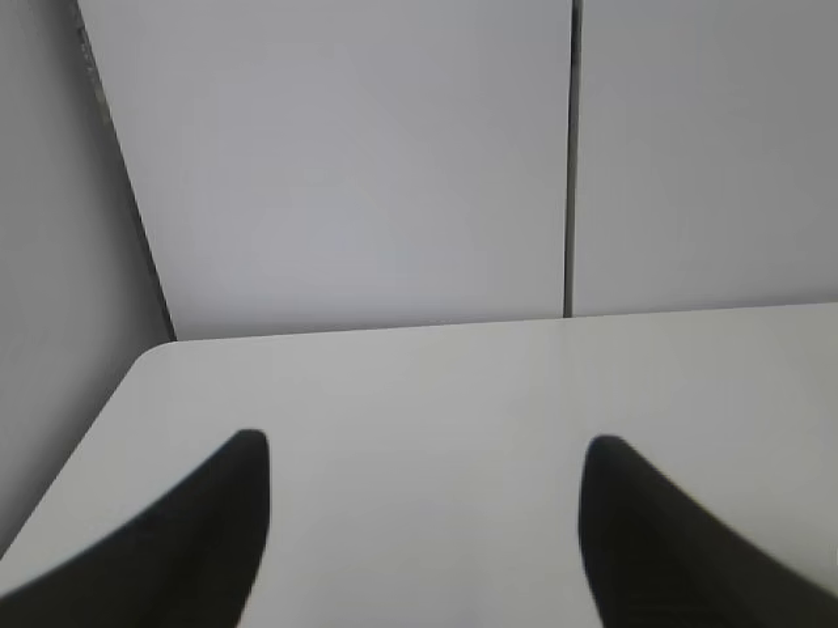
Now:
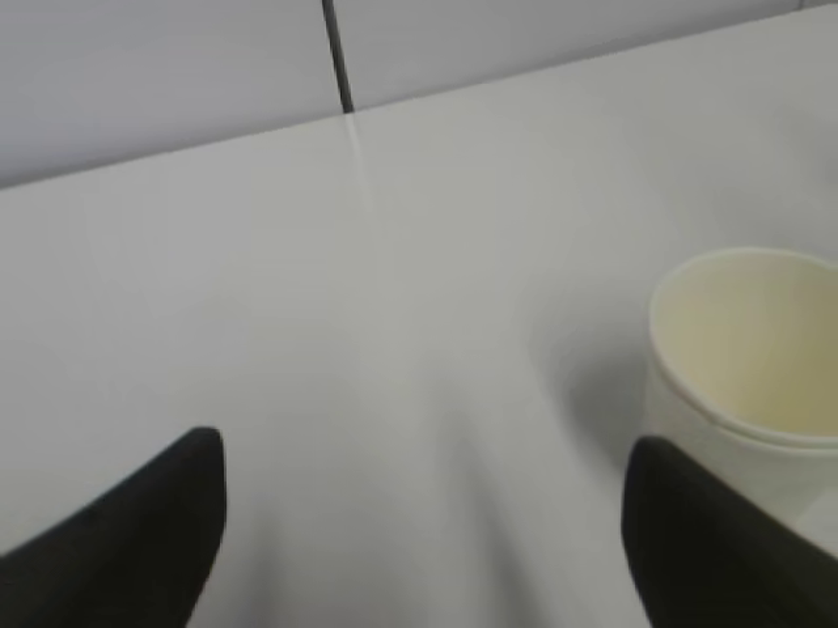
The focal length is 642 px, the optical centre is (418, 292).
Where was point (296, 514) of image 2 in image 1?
out of view
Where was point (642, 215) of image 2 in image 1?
[834, 463]
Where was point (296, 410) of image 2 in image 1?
[535, 564]
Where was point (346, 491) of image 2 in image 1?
out of view
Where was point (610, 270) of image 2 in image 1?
[802, 506]
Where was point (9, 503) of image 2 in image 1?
[336, 582]
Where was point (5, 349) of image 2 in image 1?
[329, 469]
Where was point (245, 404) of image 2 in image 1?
[497, 550]
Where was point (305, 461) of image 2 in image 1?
[543, 606]
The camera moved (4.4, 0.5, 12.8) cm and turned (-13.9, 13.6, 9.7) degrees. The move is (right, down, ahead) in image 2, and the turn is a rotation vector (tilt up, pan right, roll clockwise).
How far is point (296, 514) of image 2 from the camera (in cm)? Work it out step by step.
Same point in image 1: out of view, so can't triangulate
Depth by eye ≈ 24.2 cm
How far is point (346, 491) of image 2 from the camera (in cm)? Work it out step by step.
Same point in image 1: out of view, so can't triangulate
Depth by eye ≈ 24.7 cm
